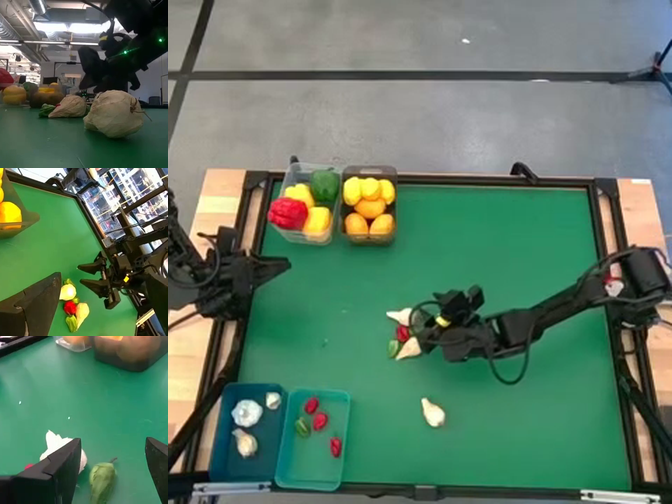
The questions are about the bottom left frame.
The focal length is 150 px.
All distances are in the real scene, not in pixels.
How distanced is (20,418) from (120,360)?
0.206 meters

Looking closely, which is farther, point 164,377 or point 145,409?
point 164,377

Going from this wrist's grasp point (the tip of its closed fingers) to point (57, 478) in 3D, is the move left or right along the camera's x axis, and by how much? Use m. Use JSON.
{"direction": "left", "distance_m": 0.033}

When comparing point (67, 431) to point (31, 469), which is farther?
point (67, 431)

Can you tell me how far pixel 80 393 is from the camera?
0.272m

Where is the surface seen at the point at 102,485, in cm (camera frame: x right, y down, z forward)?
(1.7, 6.0, 13.5)

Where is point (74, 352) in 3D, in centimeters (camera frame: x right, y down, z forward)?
(-2.6, -18.1, 40.9)

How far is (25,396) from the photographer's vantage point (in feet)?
1.001

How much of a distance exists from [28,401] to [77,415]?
0.109 metres

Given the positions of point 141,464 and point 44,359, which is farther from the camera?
point 44,359

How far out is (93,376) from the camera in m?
0.302

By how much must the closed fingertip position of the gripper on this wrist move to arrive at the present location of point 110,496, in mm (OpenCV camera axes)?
(4, 55, 35)

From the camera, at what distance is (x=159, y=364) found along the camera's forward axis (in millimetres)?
280

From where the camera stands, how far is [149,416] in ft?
0.650

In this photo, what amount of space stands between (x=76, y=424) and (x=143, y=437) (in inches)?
3.74

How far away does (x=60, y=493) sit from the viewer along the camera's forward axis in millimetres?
68

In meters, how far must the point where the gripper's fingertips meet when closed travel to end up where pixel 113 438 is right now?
0.082

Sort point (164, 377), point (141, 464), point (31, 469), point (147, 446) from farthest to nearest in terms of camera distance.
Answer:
1. point (164, 377)
2. point (141, 464)
3. point (147, 446)
4. point (31, 469)

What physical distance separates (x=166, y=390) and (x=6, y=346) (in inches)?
16.37

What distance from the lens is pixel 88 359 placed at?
36.0 centimetres

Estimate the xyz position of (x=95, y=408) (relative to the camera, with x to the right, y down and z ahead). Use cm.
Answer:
(1.8, -1.9, 23.7)

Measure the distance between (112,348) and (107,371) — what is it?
4.4 centimetres

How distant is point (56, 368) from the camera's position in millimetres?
364

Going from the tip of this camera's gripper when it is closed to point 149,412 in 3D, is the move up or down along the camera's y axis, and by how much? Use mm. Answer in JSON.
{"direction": "up", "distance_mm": 29}

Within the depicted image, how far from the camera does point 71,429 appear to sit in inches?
8.54

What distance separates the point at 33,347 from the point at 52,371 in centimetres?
19.3

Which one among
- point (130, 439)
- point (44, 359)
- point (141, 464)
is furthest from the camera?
point (44, 359)
